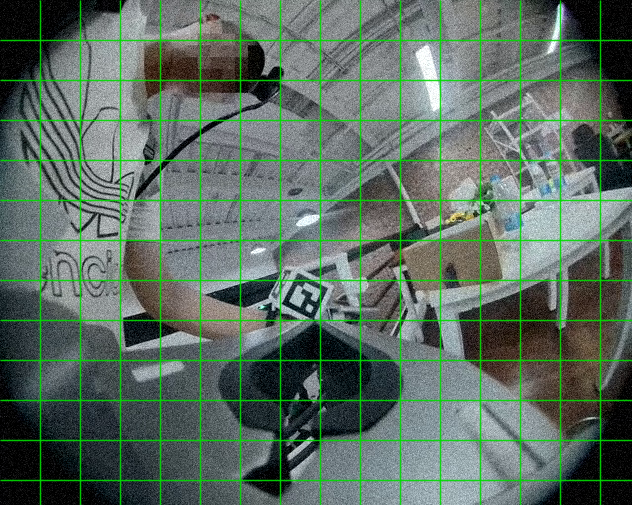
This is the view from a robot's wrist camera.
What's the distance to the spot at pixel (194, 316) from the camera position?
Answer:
220 millimeters.
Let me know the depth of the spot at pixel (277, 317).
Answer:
226 millimeters.
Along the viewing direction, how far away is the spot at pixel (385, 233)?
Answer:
2652 millimeters.
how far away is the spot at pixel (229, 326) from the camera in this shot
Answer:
240 millimeters.
